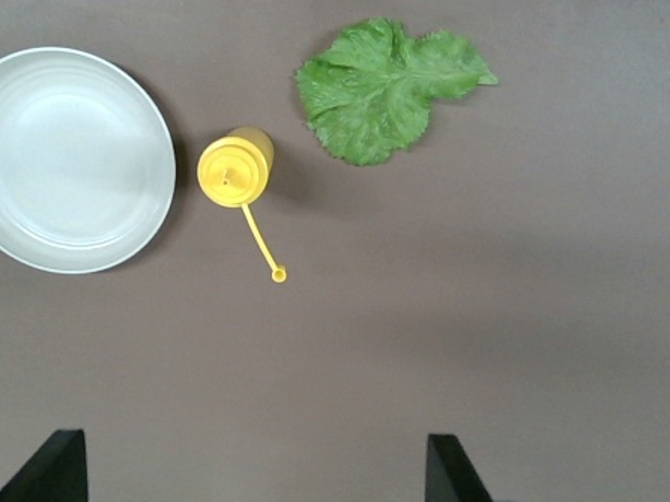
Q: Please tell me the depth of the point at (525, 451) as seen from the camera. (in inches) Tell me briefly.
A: The point at (525, 451) is at a depth of 24.5 in.
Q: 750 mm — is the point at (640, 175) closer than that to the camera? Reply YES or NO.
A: YES
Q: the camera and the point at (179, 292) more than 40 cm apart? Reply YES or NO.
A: YES
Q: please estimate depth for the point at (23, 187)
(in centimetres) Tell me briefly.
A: Seen from the camera, the point at (23, 187) lies at a depth of 50.8 cm.
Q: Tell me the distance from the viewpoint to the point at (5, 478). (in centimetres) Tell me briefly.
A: The point at (5, 478) has a depth from the camera of 59.7 cm.
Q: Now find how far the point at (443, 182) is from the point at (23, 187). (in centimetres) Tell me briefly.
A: The distance separating the point at (23, 187) and the point at (443, 182) is roughly 38.4 cm.
